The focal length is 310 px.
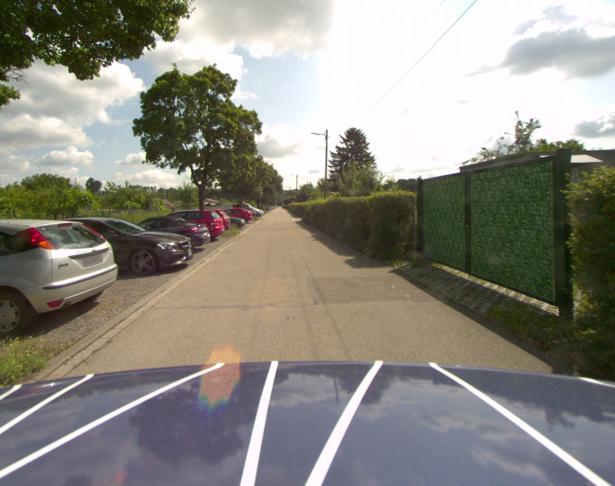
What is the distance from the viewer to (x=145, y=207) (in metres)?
22.2

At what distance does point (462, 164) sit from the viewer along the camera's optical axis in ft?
56.6

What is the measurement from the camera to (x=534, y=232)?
186 inches

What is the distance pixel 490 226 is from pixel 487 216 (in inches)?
6.6

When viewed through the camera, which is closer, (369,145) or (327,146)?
(327,146)

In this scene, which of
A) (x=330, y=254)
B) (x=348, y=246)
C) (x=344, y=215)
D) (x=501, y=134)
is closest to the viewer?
(x=330, y=254)

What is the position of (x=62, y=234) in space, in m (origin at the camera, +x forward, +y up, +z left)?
(4.21, 0.12, 3.64)

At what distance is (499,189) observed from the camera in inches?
211

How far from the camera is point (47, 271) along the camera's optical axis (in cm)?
359

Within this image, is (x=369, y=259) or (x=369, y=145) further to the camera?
(x=369, y=145)

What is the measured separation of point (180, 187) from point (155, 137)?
29.4 m

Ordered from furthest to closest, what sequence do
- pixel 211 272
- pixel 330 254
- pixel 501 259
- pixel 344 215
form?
1. pixel 344 215
2. pixel 330 254
3. pixel 211 272
4. pixel 501 259

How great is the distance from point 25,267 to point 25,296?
350 mm

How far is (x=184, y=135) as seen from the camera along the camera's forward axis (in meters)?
13.7

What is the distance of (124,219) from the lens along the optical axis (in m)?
17.1

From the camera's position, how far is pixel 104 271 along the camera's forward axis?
4.59 metres

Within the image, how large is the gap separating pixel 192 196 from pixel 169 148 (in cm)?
2915

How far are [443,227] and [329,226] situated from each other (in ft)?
30.5

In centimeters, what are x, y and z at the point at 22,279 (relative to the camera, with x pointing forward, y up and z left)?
(348, -45, 350)

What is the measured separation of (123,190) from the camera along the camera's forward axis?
92.8ft

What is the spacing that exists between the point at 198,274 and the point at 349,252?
5.28 m

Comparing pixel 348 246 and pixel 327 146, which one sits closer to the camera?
pixel 348 246

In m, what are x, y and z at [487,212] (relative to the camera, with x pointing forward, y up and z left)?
(5.70, 0.56, -3.08)
